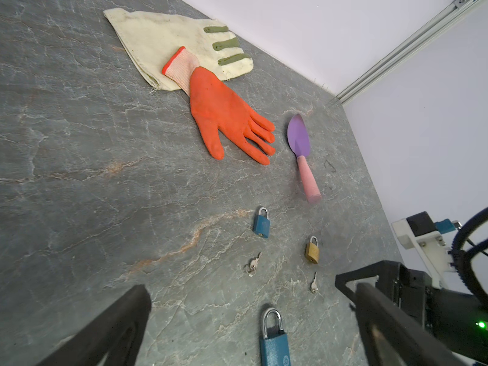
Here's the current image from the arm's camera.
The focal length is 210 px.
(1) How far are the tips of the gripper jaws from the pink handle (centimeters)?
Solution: Estimated at 30.5 cm.
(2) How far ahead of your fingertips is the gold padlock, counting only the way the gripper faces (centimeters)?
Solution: Around 19.0 cm to go.
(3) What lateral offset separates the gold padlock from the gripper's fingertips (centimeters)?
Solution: About 10.9 cm to the right.
